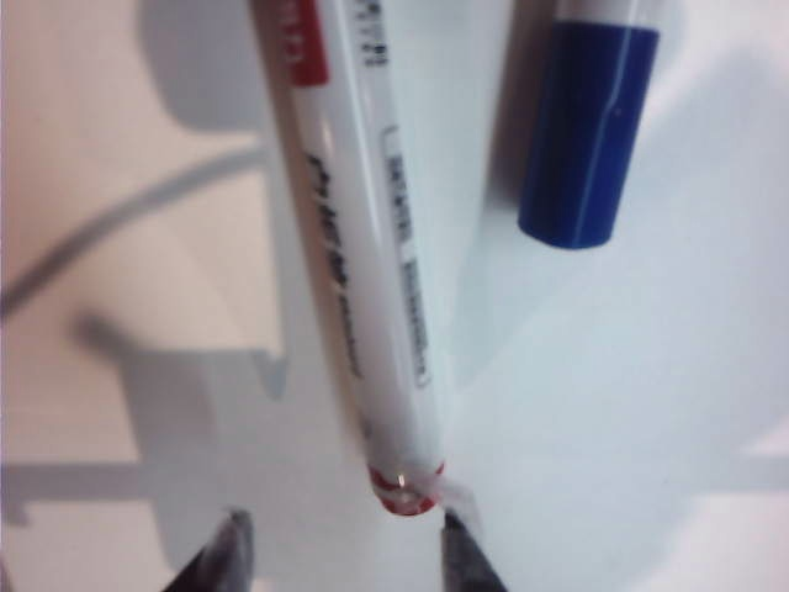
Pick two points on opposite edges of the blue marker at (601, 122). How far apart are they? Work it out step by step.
Physical span ≈ 1.5 cm
Endpoints: (539, 110), (638, 130)
Apparent span = √((638 - 539)² + (130 - 110)²) = 101 px
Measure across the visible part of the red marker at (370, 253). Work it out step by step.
Physical span ≈ 1.5 cm
Endpoints: (327, 260), (413, 247)
Apparent span = √((413 - 327)² + (260 - 247)²) = 87 px
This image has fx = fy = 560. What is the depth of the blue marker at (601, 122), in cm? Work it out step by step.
Depth = focal length · physical span / apparent span = 560 · 1.5 / 101 = 8.3 cm
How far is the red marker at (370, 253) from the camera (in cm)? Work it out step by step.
Depth = focal length · physical span / apparent span = 560 · 1.5 / 87 = 9.7 cm
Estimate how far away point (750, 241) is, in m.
0.105
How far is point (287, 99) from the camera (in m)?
0.093
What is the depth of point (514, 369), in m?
0.117
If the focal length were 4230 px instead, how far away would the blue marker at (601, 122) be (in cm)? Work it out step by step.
Depth = focal length · physical span / apparent span = 4230 · 1.5 / 101 = 62.8 cm
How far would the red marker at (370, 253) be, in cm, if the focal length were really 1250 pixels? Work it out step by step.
Depth = focal length · physical span / apparent span = 1250 · 1.5 / 87 = 21.6 cm
